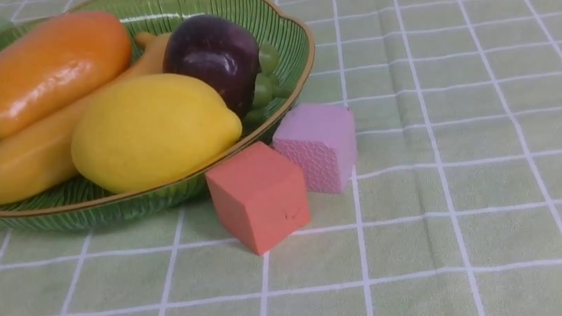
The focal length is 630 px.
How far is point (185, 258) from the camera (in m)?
0.319
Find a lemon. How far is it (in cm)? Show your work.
Location: (157, 128)
Edge pixels: (72, 155), (226, 106)
Apparent size = √((226 - 72)² + (155 - 106)²) = 162 px
Physical size ≈ 8.1 cm
Distance = focal length · physical size / apparent size = 630 · 8.1 / 162 = 31.5 cm
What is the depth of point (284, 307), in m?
0.288
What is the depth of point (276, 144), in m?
0.325
